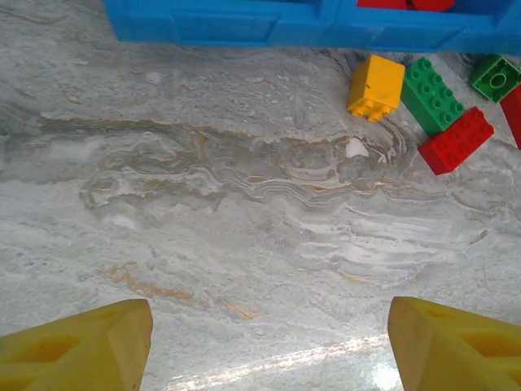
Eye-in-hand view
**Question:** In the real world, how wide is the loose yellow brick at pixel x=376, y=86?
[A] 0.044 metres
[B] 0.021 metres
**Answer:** [A] 0.044 metres

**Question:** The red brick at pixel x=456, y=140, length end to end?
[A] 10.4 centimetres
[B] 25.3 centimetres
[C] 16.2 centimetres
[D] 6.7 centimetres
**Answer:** [D] 6.7 centimetres

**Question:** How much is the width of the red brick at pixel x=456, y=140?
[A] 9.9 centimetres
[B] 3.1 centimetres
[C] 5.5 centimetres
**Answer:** [B] 3.1 centimetres

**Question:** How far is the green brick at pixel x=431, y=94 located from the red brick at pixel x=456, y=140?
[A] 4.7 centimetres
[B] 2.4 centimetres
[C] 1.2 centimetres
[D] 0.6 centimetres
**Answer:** [A] 4.7 centimetres

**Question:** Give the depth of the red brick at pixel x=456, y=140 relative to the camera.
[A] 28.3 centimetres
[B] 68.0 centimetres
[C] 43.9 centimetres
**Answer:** [A] 28.3 centimetres

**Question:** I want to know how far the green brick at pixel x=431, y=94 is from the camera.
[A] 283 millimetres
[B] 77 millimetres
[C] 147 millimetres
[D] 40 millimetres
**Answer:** [A] 283 millimetres

